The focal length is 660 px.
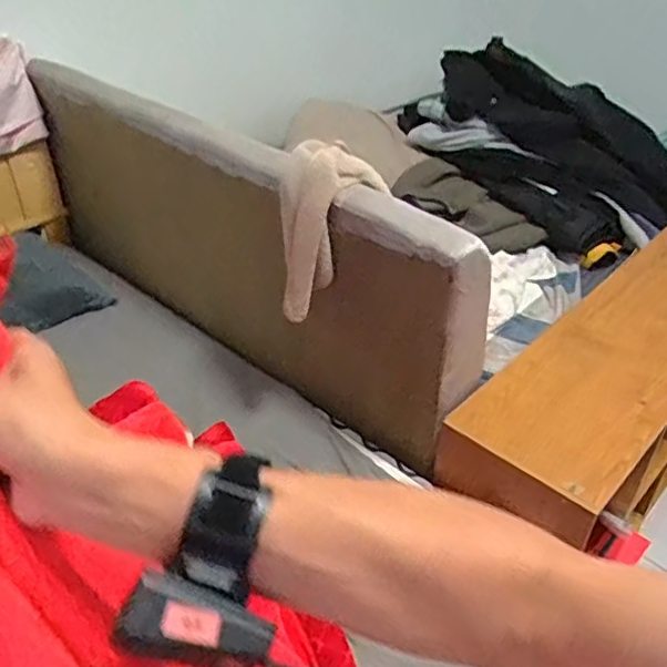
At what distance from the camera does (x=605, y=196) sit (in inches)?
82.82

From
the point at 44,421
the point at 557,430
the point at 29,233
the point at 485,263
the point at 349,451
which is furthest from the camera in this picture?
the point at 29,233

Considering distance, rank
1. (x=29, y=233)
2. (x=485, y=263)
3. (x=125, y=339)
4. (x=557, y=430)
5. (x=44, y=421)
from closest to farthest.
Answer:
1. (x=44, y=421)
2. (x=485, y=263)
3. (x=557, y=430)
4. (x=125, y=339)
5. (x=29, y=233)

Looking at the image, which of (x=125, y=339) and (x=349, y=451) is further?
(x=125, y=339)

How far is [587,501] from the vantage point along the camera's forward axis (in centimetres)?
106.1

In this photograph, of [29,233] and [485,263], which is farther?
[29,233]

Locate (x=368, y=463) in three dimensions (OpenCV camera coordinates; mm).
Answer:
(70, 262, 1325)

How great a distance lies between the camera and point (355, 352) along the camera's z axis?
135.3 centimetres

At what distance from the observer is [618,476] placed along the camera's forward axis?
1111 mm

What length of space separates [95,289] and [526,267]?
125.8 centimetres

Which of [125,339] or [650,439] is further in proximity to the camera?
[125,339]

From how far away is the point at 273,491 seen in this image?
32.6 cm

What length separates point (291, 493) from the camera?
32.4 cm

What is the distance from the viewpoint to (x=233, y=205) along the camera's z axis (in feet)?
4.88

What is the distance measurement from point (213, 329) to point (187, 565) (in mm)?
1407

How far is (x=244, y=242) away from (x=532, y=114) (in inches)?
61.50

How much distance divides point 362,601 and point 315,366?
1.14 meters

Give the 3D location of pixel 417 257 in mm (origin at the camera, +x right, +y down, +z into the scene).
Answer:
(140, -127, 1104)

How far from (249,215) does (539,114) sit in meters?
1.53

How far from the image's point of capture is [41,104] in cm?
186.9

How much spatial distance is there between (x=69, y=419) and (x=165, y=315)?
1.48 m

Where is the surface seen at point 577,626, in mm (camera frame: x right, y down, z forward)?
(107, 129, 289)

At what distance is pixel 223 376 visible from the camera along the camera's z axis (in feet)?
5.16
